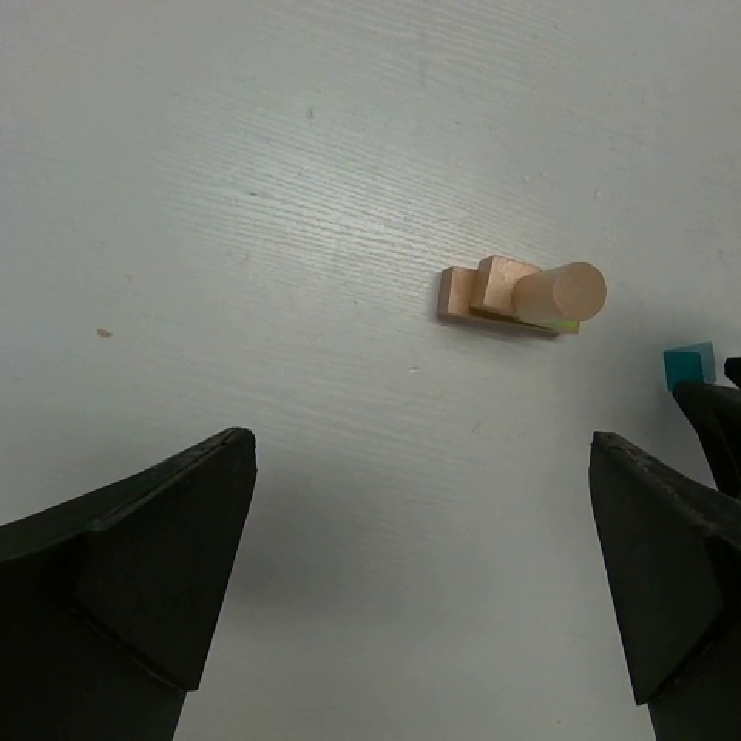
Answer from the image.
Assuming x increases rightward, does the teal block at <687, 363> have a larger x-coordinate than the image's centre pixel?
Yes.

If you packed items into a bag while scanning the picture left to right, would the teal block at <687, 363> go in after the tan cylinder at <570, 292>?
Yes.

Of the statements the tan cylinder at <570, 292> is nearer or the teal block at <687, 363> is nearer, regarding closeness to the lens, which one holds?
The tan cylinder is nearer.

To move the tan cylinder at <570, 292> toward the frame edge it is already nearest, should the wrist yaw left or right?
Left.

